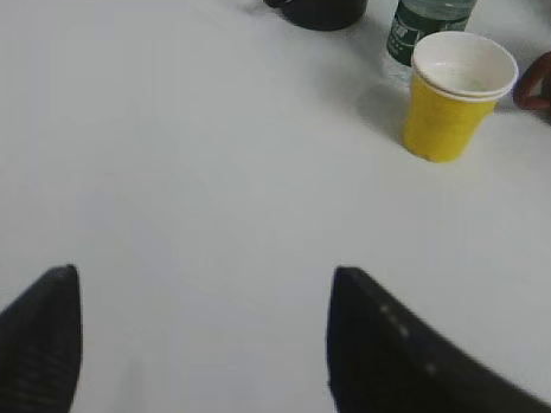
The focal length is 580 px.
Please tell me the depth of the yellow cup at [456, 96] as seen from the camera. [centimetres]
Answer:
41.0
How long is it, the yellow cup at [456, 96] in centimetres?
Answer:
9.7
